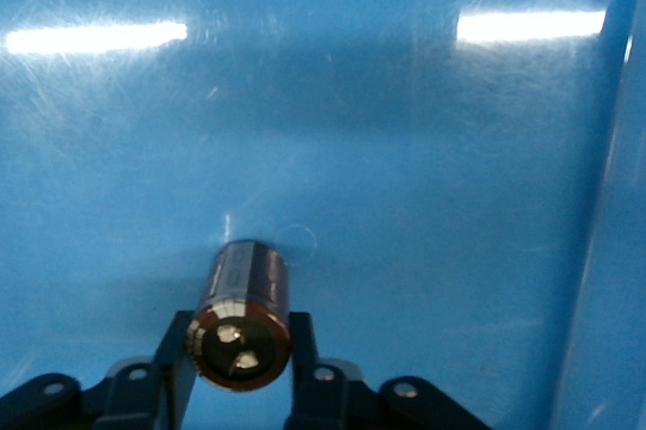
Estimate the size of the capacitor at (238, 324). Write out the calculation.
Physical size ≈ 5.2 cm
Edges: (238, 241), (238, 391)
Size in pixels = 391 - 241 = 150 px
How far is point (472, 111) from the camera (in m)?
0.165
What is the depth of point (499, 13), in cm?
15.7
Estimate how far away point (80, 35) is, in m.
0.154
